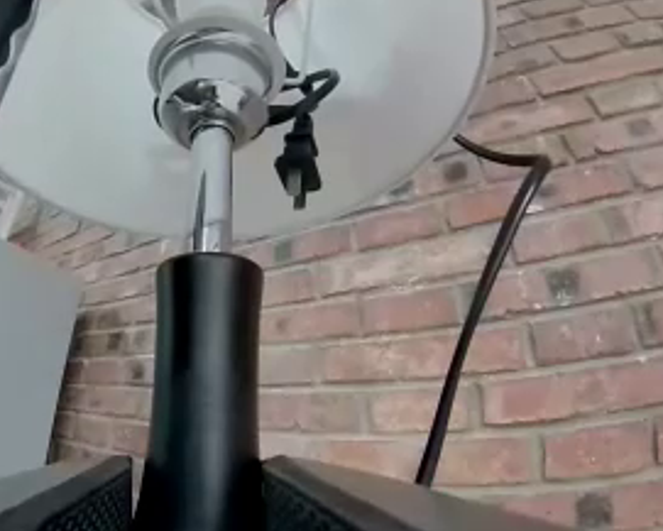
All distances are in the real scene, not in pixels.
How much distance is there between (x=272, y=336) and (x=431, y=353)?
0.21m

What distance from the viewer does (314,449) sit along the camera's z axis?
43.7 cm

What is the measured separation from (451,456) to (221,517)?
1.225ft

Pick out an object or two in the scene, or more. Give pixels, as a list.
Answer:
- bulb socket [204, 74]

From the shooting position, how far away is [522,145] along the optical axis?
0.52m

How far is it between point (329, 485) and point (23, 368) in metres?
0.65

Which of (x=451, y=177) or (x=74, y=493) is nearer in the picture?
(x=74, y=493)

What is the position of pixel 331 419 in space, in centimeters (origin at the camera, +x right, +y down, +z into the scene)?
(0.7, 18.9, 44.8)

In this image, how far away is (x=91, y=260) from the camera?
2.519 ft

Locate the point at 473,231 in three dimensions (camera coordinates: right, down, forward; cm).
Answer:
(18.2, -4.3, 49.3)

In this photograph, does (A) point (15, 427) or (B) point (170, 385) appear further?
(A) point (15, 427)

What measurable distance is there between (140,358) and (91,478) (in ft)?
1.95

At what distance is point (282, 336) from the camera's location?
519mm

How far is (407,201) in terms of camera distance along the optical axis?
0.54 metres

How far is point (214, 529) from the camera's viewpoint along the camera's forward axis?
0.272ft

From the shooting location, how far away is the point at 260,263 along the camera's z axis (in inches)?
23.06

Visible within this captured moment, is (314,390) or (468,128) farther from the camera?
(468,128)

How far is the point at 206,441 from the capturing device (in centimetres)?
8.9
